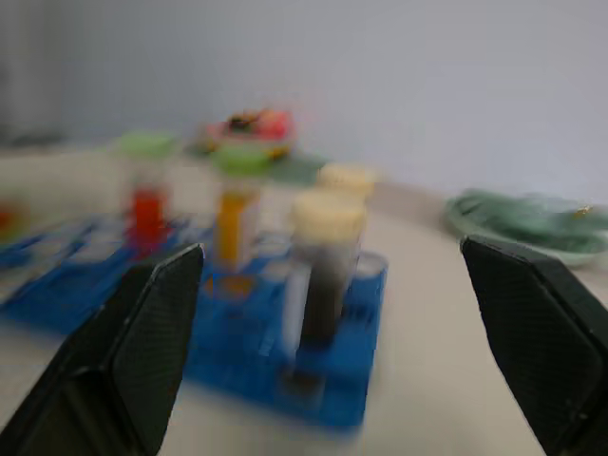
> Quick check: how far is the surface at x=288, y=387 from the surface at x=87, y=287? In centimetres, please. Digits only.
12.2
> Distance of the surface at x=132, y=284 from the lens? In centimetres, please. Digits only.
7.0
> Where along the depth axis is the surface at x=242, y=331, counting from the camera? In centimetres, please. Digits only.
18.8
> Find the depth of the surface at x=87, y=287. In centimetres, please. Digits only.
20.3
